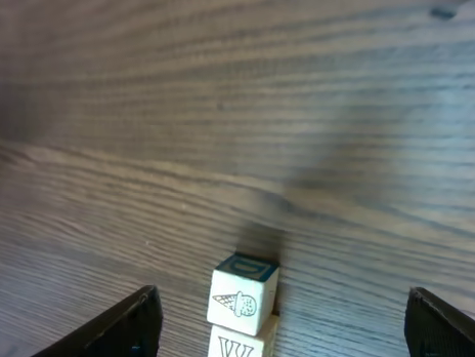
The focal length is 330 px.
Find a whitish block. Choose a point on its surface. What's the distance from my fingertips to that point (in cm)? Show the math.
Where the fingertips would meet: at (280, 305), depth ≈ 9.5 cm
Whitish block: at (245, 276), depth ≈ 17.3 cm
Ahead = object depth − fingertip depth = 17.3 − 9.5 = 7.8 cm
Right of the fingertips ≈ -1.9 cm
Down from the fingertips ≈ 1.4 cm
Distance = √(ahead² + right² + down²) = √(7.8² + (-1.9)² + 1.4²) = 8.1 cm
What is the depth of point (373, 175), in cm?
18.1
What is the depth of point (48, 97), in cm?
23.4
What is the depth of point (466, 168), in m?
0.17
